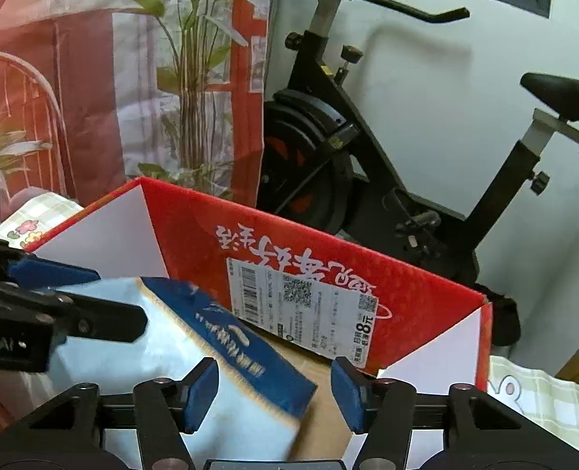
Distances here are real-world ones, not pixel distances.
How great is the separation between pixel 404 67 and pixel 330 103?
31.9 centimetres

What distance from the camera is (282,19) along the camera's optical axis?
960 mm

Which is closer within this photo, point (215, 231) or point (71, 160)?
point (215, 231)

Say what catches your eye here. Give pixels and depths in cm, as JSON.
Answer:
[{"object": "potted plant", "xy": [193, 70], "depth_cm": 68.8}]

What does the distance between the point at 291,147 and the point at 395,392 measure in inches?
37.86

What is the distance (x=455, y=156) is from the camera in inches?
38.95

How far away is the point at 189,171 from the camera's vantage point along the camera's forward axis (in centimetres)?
80.9

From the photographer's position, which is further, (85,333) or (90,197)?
(90,197)

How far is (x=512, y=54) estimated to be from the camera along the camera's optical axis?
2.483 feet

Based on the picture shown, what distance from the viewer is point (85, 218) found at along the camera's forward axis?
0.26 m

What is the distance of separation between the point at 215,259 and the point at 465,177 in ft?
3.10

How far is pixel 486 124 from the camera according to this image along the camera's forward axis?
892 millimetres

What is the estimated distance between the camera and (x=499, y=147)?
893 mm

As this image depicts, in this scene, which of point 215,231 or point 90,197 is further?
point 90,197

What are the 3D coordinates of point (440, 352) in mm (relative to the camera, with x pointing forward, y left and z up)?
(218, -105, -78)

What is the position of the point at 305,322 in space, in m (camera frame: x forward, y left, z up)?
(0.287, -0.013, -0.073)

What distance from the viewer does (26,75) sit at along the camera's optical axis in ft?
1.36

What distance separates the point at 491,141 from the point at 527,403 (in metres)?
0.85
